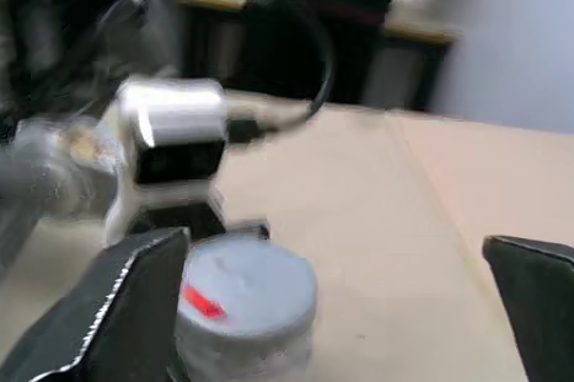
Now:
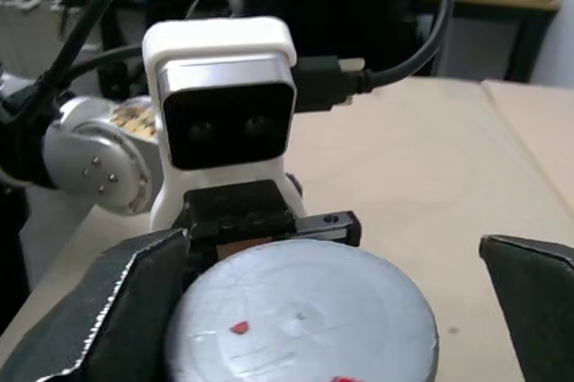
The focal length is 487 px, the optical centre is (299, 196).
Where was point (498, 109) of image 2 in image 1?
[396, 136]
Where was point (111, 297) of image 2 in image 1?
on the gripper
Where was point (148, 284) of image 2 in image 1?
on the gripper
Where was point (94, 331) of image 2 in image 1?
on the gripper
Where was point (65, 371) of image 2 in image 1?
on the gripper
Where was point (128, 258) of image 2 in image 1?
on the gripper
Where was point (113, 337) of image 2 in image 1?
on the gripper
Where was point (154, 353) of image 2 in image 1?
on the gripper
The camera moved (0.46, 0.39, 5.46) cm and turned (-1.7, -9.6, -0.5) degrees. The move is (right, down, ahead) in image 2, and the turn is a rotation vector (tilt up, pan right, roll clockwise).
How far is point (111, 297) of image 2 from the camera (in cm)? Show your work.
In image 1: it moves with the camera, so can't triangulate
Depth ≈ 6.6 cm
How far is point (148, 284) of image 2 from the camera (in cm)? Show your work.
In image 1: it moves with the camera, so can't triangulate
Depth ≈ 7.5 cm
